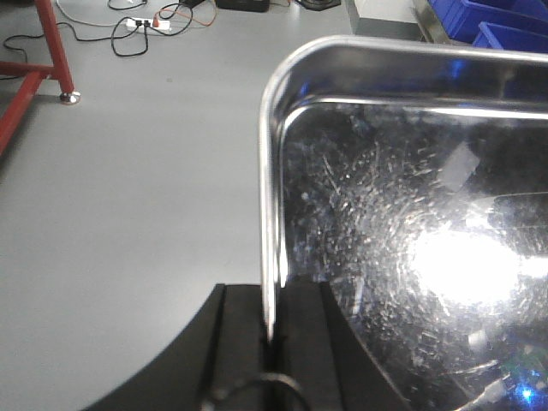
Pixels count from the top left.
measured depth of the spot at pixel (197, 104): 181 centimeters
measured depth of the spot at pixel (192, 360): 8 centimeters
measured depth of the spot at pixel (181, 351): 9 centimeters
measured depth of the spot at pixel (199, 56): 203 centimeters
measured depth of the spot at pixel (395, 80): 18 centimeters
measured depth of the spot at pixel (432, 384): 17 centimeters
